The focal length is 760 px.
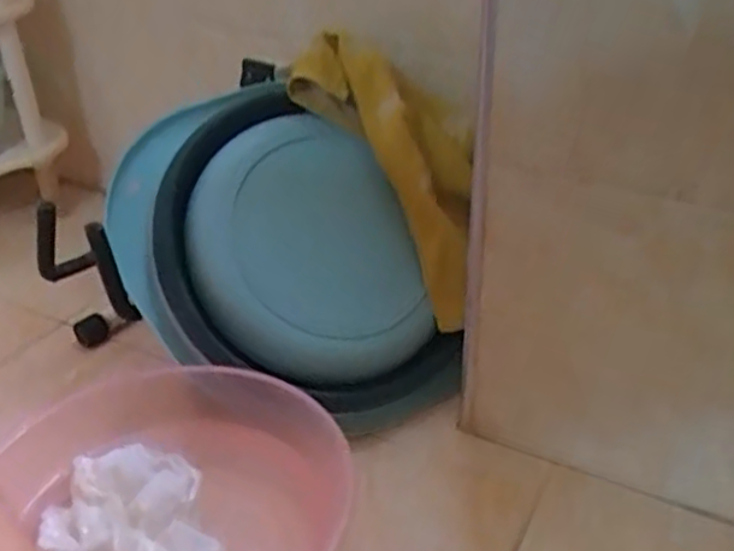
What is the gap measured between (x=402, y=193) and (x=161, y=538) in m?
0.384

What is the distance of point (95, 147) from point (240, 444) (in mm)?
634

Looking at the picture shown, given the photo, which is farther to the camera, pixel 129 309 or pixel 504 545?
pixel 129 309

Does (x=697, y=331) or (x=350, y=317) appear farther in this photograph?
(x=350, y=317)

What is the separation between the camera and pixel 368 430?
733mm

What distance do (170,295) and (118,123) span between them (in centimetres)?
44.2

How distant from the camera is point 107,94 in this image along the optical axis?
1038 mm

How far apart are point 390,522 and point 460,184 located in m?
0.326

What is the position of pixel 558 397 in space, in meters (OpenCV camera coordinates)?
(0.170, 0.108, 0.675)

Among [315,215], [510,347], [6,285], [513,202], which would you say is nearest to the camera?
[513,202]

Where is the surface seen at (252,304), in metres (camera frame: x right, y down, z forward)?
(-0.106, 0.027, 0.699)

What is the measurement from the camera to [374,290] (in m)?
0.741

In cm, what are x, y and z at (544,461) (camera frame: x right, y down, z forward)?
(16.6, 17.4, 71.3)

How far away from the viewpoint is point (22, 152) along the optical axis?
1052 mm

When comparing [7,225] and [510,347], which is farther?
[7,225]

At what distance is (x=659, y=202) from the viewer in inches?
21.20

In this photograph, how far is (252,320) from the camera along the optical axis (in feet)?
2.296

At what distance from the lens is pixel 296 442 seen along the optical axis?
2.080 ft

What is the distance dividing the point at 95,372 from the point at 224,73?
366 millimetres

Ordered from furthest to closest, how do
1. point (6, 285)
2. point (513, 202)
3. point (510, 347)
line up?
point (6, 285), point (510, 347), point (513, 202)

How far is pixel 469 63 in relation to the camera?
25.00 inches

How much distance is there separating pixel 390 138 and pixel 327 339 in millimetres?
205

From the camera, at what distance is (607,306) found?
59.1 cm
